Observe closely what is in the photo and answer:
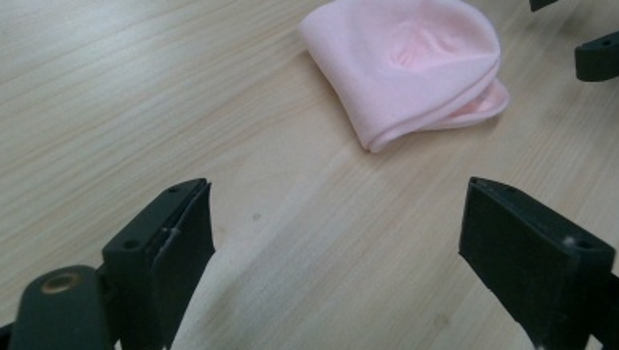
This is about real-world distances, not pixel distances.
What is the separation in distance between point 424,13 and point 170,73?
14.1cm

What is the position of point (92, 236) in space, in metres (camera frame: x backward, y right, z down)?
(-0.136, -0.087, 0.025)

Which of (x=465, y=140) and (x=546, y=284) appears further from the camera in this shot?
(x=465, y=140)

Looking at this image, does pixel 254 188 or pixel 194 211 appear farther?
pixel 254 188

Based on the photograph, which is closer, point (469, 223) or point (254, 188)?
point (469, 223)

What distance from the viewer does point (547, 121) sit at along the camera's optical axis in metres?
0.204

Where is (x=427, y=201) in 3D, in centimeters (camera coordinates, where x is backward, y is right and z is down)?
(-16.5, 5.5, 1.2)

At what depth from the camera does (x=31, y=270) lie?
127 millimetres

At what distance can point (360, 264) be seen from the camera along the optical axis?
0.477 ft

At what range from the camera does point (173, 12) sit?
21.0cm

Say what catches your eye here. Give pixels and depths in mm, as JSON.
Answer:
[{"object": "pink cloth", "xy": [406, 60], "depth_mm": 192}]

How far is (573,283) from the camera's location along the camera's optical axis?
0.213 ft

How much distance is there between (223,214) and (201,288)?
32 millimetres

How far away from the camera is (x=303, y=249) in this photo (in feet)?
0.477

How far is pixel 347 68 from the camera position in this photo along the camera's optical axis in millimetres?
170

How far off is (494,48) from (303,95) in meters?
0.102

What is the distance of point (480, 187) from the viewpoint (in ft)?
0.295

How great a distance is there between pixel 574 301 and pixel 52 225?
169mm
